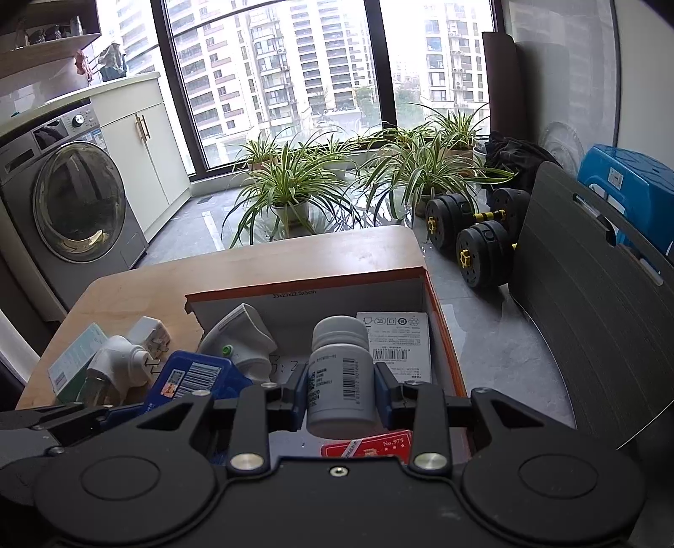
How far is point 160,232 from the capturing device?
151.2cm

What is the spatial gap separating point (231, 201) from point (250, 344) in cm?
160.6

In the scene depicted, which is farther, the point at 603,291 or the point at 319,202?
the point at 319,202

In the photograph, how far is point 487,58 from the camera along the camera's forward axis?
1044 mm

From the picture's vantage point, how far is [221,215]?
4.997 ft

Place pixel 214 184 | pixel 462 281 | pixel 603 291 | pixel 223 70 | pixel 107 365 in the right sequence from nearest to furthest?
pixel 107 365 → pixel 603 291 → pixel 462 281 → pixel 223 70 → pixel 214 184

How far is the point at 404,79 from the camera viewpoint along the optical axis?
1400 millimetres

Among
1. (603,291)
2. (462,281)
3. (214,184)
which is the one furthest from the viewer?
(214,184)

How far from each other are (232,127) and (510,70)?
1.567m

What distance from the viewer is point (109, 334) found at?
0.342m

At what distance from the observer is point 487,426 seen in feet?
0.216

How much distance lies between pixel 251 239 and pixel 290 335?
87.3 centimetres

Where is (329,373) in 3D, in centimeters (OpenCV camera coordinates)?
(-0.4, 3.1, 12.5)

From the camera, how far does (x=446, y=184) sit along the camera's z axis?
1.007 metres

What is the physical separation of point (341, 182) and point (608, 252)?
1010 millimetres

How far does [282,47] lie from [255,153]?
26.16 inches

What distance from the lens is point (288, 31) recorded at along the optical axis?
1244mm

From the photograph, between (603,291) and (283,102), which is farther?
(283,102)

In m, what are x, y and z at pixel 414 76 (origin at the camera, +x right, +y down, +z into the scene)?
(0.412, -1.196, 1.384)

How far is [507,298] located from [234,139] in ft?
5.613

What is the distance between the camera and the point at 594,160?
44.4 cm

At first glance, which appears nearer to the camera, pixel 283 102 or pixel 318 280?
pixel 318 280

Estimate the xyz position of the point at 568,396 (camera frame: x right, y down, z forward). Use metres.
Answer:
(0.504, 0.219, 0.529)
